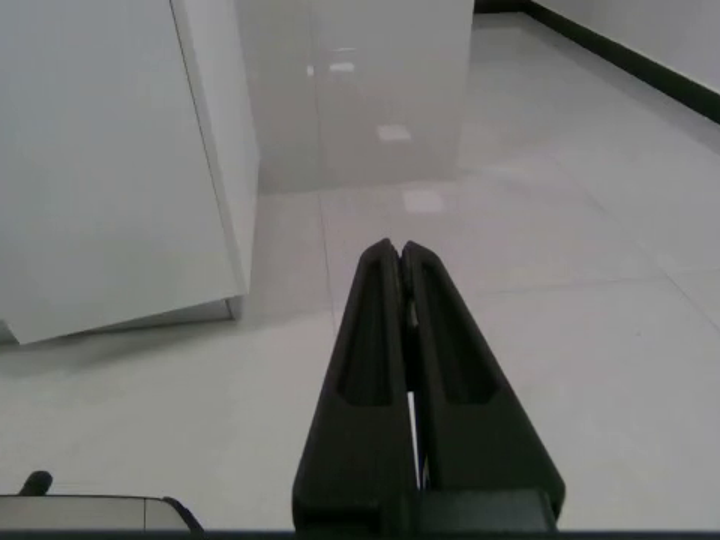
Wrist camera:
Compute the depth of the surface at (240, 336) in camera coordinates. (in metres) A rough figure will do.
The camera is 0.95 metres from the surface at (240, 336).

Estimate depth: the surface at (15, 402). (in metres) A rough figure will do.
Roughly 0.87 metres from the viewpoint.

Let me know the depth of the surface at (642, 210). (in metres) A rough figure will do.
It's 1.20 metres away.

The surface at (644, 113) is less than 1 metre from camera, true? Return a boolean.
false

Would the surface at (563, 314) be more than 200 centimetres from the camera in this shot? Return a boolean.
false

